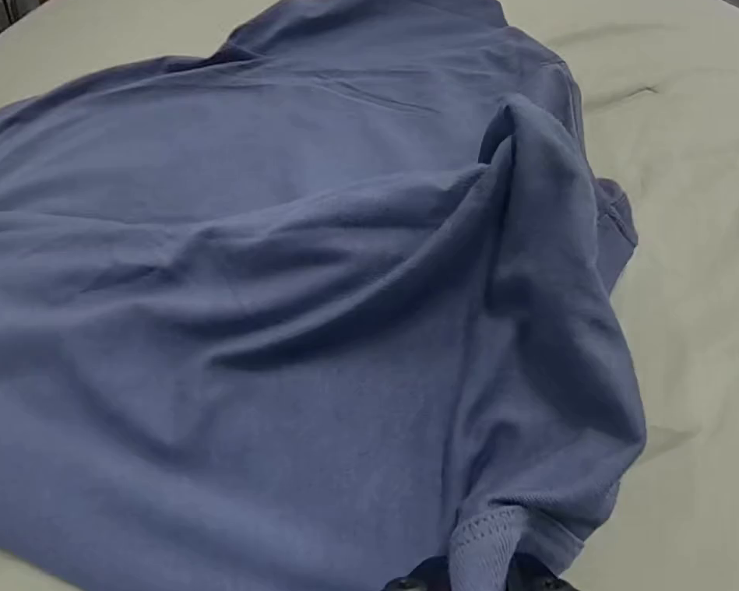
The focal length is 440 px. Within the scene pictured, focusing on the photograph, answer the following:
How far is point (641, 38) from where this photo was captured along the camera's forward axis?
33.0cm

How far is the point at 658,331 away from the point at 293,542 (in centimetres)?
16.9

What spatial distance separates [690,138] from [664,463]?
21.6 cm

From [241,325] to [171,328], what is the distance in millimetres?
38

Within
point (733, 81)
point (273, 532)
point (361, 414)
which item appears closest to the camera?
point (273, 532)

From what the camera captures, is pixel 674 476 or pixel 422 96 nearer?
pixel 674 476

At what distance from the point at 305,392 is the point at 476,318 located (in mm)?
87

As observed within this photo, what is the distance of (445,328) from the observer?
206 millimetres

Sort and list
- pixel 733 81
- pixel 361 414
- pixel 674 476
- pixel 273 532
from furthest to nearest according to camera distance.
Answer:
pixel 733 81 > pixel 361 414 > pixel 273 532 > pixel 674 476

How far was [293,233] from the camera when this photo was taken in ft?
0.744

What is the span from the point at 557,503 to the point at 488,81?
295 millimetres

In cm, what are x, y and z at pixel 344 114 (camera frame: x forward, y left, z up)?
(30.4, 2.3, 12.7)

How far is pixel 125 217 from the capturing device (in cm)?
27.3

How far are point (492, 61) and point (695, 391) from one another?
0.991 feet

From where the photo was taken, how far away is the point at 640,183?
0.187 m

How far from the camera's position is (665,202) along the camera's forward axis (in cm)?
17.8

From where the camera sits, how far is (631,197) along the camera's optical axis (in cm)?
18.1

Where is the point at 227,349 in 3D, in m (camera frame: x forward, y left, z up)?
(0.212, 0.070, -0.024)

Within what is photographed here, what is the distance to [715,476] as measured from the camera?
100 mm

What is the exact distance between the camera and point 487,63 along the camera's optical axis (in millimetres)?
321

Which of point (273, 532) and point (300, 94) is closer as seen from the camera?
point (273, 532)

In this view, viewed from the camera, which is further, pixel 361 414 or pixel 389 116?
pixel 389 116

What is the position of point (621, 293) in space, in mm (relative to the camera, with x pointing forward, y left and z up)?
(147, -93, 3)
